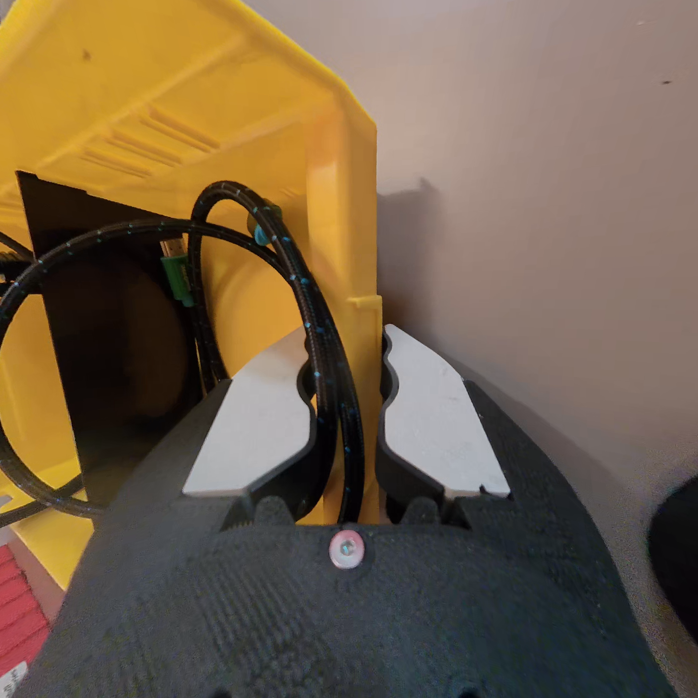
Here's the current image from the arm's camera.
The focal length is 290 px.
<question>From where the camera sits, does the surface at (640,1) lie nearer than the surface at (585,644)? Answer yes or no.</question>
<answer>No.</answer>
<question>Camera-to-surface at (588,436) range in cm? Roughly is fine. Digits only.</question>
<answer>11</answer>
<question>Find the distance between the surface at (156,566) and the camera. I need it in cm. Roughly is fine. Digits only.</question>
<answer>5</answer>
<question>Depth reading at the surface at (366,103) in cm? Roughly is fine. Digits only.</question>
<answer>13</answer>
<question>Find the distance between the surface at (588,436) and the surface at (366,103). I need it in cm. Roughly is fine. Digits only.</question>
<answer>17</answer>
